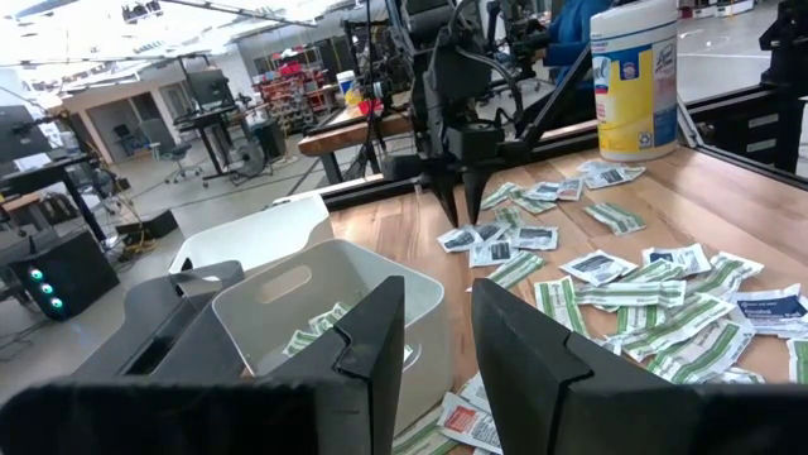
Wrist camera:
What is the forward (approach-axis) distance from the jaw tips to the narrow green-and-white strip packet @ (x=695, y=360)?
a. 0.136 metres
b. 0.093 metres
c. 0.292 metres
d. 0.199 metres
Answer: a. 0.136 metres
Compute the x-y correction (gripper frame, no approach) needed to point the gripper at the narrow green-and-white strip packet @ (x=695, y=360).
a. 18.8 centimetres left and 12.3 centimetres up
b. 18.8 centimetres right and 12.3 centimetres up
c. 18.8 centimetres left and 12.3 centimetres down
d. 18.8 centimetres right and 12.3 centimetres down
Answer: d. 18.8 centimetres right and 12.3 centimetres down
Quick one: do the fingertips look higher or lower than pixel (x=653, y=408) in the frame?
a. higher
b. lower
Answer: a. higher
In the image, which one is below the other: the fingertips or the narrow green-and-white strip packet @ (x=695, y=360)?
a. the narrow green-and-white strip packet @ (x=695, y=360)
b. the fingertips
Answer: a. the narrow green-and-white strip packet @ (x=695, y=360)
